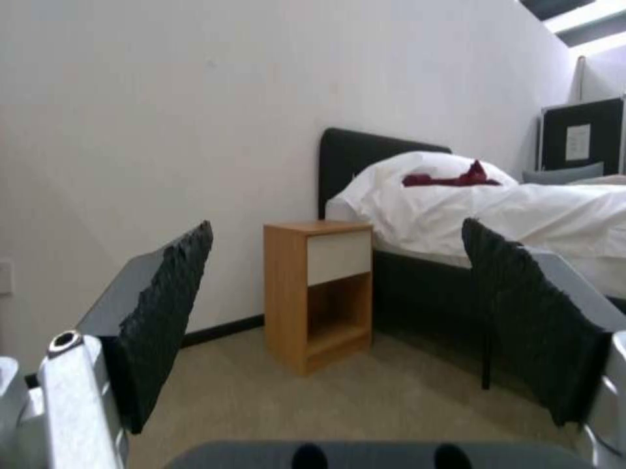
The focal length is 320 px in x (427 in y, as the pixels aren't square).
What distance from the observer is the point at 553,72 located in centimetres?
409.1

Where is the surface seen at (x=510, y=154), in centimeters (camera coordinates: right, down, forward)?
(216.5, -66.8, 347.9)

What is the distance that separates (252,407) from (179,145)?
0.915 m

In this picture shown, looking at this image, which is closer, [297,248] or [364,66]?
[297,248]

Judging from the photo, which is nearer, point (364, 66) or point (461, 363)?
point (461, 363)

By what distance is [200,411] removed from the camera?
1.065 meters

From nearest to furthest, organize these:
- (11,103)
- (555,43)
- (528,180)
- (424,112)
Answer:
(11,103) → (424,112) → (528,180) → (555,43)

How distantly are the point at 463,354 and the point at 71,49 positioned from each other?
185.7 cm

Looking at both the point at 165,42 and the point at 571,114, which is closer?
the point at 165,42

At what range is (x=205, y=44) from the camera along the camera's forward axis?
146.2 centimetres

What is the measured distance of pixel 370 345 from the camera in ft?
4.956

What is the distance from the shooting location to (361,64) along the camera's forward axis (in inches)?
80.74

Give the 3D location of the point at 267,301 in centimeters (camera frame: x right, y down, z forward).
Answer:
(-22.0, 23.1, 146.3)

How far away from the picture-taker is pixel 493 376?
4.128ft

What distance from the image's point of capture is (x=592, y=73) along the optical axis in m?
4.498

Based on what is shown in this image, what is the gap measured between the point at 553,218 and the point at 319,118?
49.39 inches

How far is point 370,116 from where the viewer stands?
2136mm

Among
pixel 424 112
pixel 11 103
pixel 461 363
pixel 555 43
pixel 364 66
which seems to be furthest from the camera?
pixel 555 43

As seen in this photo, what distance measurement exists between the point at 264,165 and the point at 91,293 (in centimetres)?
88.8

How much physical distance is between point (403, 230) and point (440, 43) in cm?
176.2

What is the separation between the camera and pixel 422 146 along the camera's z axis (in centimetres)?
245.4

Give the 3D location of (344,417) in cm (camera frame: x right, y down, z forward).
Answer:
(9.8, 45.3, 104.1)

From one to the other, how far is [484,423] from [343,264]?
0.653 meters
